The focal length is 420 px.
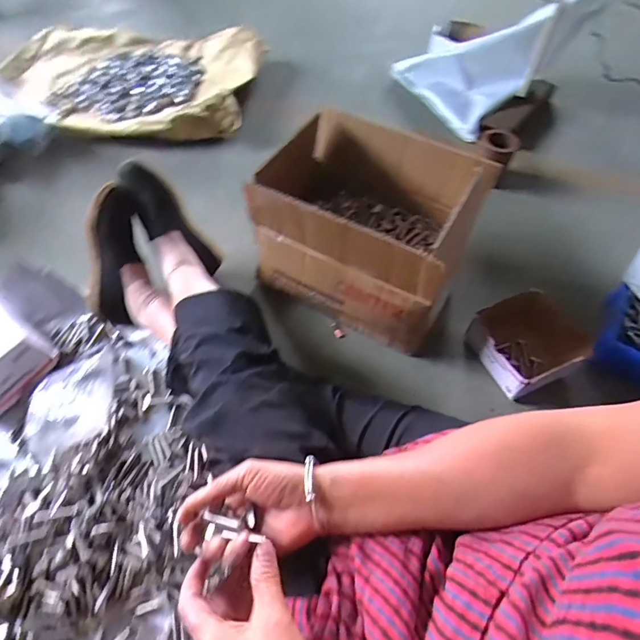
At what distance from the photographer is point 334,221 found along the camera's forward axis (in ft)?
1.93

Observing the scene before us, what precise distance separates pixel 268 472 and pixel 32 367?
0.55m

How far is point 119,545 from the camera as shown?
1.936 ft

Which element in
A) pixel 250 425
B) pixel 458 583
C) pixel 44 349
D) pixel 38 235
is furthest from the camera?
pixel 38 235

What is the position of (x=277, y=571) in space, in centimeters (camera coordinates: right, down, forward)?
(-3.3, 19.2, 32.0)

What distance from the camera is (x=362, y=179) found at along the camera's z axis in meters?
0.80

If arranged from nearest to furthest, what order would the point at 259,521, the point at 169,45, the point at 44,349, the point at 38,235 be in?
1. the point at 259,521
2. the point at 44,349
3. the point at 38,235
4. the point at 169,45

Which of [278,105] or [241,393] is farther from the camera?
[278,105]

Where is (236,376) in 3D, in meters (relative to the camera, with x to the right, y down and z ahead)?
(-0.097, 0.065, 0.484)

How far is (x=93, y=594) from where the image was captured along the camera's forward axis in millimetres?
561

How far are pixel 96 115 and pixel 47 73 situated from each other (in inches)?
10.45

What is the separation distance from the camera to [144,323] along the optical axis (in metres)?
0.77

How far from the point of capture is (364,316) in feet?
2.44

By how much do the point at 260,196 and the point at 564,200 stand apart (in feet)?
2.61

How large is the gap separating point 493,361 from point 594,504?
0.44 metres

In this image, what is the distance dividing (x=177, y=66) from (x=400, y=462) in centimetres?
131.7

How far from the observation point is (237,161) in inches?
43.35

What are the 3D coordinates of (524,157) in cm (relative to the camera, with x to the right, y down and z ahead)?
(52.4, -41.6, 107.1)

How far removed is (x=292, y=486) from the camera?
0.36m

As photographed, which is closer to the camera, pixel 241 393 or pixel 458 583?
pixel 458 583

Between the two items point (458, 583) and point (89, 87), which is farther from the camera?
point (89, 87)

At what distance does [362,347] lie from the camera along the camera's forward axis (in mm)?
783

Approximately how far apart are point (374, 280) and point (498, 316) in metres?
0.26
